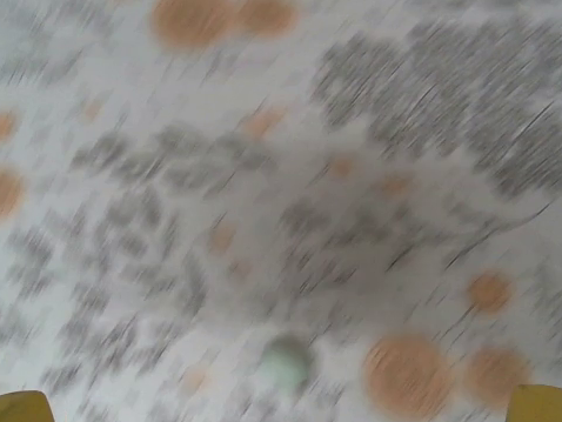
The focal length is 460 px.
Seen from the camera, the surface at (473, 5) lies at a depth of 0.260 meters.
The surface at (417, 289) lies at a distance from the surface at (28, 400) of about 0.172 meters.
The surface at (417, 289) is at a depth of 0.214 meters.
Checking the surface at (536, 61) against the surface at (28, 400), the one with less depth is the surface at (28, 400).
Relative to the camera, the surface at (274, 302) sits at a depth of 0.214 meters.
